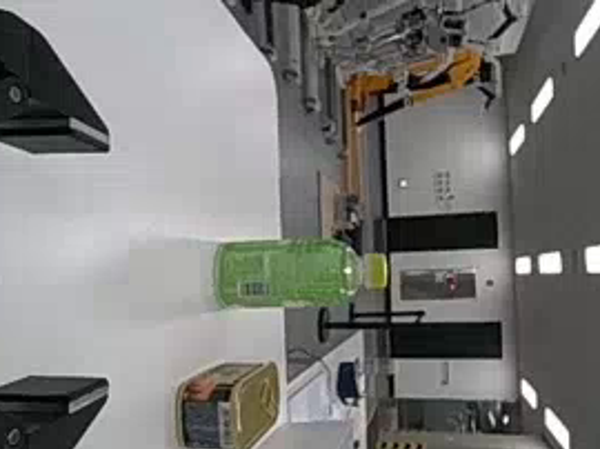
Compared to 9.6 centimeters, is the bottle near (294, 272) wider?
No
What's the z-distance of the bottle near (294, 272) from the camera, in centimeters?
The bottle near (294, 272) sits about 41.2 centimeters away.
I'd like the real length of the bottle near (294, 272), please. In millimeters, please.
My estimate is 150 millimeters.
